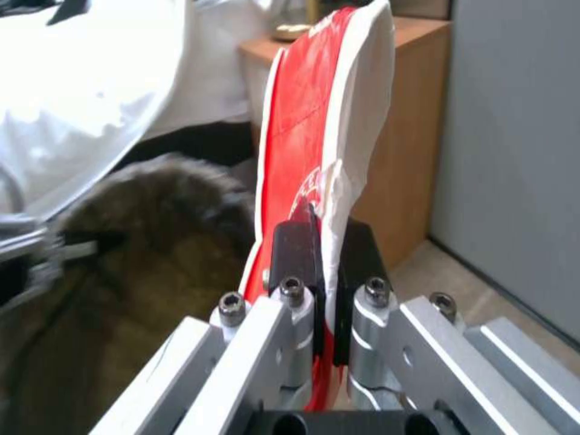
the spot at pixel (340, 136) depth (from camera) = 11.5 cm
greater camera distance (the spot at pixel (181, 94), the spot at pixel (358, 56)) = The spot at pixel (181, 94)
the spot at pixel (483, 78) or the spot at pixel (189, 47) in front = The spot at pixel (483, 78)
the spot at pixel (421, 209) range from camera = 77.6 cm
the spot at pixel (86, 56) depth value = 59.7 cm
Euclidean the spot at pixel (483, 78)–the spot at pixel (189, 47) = 64.1 cm
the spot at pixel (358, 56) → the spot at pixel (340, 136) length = 2.4 cm
